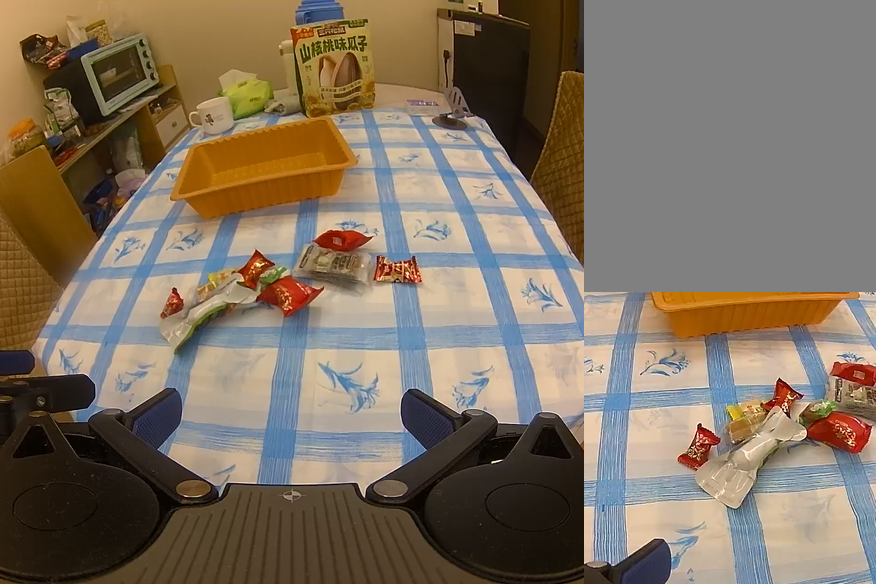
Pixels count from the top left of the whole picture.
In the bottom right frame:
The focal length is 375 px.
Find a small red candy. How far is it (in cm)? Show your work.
Location: (698, 452)
Endpoints: (688, 467), (710, 431)
Apparent size = √((710 − 688)² + (467 − 431)²) = 42 px
Actual size ≈ 4.0 cm
Distance = focal length × actual size ÷ apparent size = 375 × 4.0 ÷ 42 = 35.7 cm
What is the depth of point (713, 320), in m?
0.442
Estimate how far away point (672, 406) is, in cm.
38.6
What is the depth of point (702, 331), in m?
0.456
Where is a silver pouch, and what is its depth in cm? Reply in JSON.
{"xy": [748, 457], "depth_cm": 33.6}
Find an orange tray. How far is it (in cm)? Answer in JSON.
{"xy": [739, 311], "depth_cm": 44.5}
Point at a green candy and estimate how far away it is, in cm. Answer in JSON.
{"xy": [815, 411], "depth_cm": 37.6}
